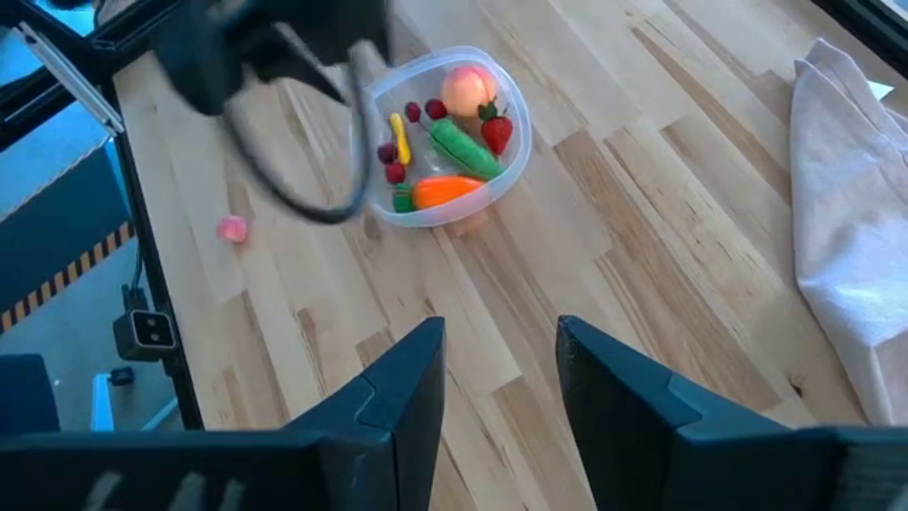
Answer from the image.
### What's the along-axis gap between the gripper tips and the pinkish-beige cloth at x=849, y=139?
29.3 centimetres

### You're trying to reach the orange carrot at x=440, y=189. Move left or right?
left

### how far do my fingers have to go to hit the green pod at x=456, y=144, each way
left by 1.8 centimetres, up by 0.3 centimetres, forward by 35.7 centimetres

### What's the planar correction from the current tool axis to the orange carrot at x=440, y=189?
left by 3.3 centimetres, down by 3.8 centimetres

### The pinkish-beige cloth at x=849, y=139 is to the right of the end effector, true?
yes

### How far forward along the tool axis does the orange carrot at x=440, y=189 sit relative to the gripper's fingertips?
34.2 centimetres

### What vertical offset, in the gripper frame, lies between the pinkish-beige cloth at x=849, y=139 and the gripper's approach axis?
up by 1.5 centimetres

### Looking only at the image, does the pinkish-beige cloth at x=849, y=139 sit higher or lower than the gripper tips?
higher

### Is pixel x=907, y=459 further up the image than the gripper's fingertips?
no

